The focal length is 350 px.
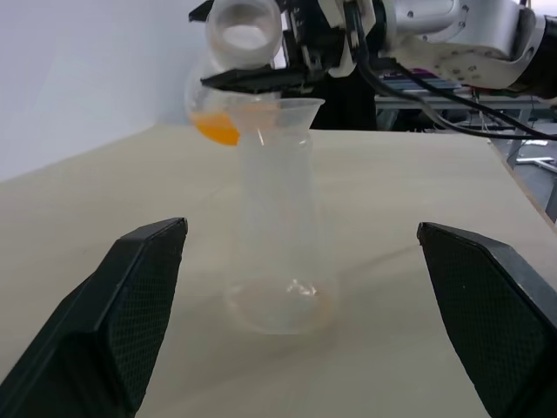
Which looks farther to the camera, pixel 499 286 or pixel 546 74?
pixel 546 74

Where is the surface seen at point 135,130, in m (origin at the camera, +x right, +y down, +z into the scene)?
(-0.330, -0.185, 0.787)

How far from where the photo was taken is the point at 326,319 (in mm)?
251

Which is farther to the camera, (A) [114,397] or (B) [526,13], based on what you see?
(B) [526,13]

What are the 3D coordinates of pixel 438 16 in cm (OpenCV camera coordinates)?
(11.8, -14.3, 25.0)

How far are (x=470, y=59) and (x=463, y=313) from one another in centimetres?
26.9

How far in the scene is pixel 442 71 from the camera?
0.948 feet

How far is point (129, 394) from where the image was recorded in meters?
0.064

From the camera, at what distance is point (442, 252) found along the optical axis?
0.290 feet

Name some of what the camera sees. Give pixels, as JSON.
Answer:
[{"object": "funnel", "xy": [281, 111]}, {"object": "clear plastic jar", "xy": [242, 29]}, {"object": "orange liquid", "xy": [214, 127]}]

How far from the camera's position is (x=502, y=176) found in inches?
20.02

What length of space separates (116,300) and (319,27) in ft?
0.749

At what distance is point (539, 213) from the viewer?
15.66 inches

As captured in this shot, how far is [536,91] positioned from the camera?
0.285 meters

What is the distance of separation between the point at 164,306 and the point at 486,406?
74mm

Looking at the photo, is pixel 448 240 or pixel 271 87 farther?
pixel 271 87

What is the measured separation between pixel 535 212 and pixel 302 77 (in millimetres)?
343

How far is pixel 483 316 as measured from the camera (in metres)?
0.071
